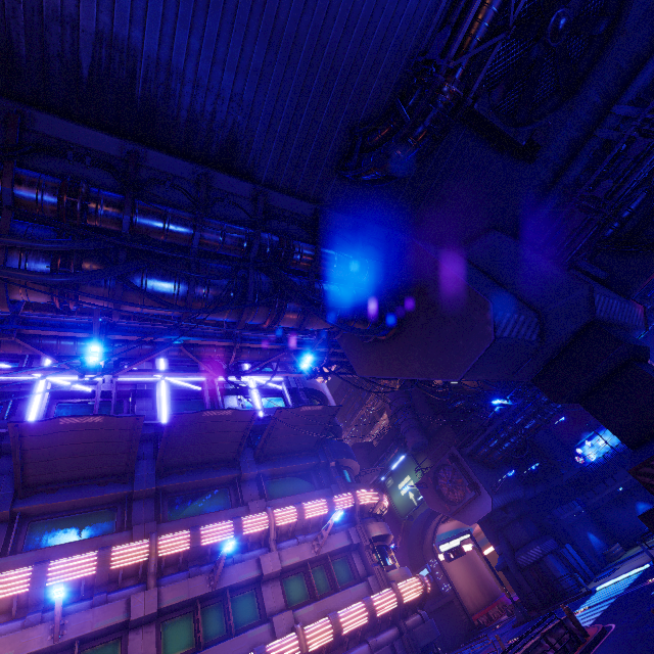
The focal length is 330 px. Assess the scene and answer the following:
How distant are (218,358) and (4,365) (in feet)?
36.9

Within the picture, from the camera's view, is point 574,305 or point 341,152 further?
point 574,305

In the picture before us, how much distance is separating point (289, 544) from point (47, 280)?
1575 cm

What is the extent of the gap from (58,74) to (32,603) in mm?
15932

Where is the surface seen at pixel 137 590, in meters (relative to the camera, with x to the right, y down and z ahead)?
(-7.28, 10.11, 12.56)

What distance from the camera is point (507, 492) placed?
1237 inches

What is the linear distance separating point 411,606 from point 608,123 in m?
23.0

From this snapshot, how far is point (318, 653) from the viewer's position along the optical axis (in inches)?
520

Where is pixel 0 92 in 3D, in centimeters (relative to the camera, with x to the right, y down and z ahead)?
(-638, -458, 639)

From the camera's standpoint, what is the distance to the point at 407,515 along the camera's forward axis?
43000 millimetres

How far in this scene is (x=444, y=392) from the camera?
49.9 metres

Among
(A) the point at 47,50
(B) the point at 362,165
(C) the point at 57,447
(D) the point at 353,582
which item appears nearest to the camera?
(A) the point at 47,50

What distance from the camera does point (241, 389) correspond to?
22.4m

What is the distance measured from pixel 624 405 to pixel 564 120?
9.33 meters

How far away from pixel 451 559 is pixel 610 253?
94.2ft

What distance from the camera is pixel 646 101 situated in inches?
464

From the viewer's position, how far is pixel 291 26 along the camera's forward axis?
739cm

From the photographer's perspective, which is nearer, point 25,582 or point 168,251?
point 168,251

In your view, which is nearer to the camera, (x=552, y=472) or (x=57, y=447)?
(x=57, y=447)

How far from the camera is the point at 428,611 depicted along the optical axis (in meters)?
39.1

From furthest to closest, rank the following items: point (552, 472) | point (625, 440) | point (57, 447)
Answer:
point (552, 472)
point (57, 447)
point (625, 440)

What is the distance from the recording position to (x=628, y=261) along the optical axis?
525 inches

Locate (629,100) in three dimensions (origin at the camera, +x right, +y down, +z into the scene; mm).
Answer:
(11068, -8268, 11945)
